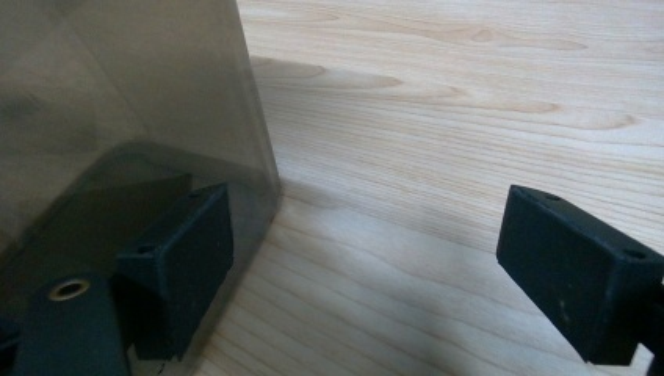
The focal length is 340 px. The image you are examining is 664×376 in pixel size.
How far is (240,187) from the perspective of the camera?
126mm

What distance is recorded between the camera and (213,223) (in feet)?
0.278

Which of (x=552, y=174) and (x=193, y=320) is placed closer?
(x=193, y=320)

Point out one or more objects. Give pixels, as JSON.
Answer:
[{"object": "box wall", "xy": [118, 94]}]

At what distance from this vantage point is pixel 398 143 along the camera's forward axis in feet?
0.579

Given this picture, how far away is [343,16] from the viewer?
0.258 meters

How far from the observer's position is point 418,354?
0.119 m

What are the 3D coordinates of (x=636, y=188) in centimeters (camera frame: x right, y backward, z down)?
(13.0, -14.4, 0.0)

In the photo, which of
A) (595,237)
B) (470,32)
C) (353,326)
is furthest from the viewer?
(470,32)

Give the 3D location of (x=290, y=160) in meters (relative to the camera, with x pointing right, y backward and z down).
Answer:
(-0.021, -0.179, -0.014)

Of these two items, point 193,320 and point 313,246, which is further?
point 313,246

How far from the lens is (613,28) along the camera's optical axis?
0.208 meters

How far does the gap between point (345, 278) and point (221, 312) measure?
0.170ft

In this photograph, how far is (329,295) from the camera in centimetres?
13.5

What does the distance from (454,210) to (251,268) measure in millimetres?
92

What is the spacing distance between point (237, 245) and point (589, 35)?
23.8 centimetres

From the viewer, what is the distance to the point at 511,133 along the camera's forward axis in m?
0.170
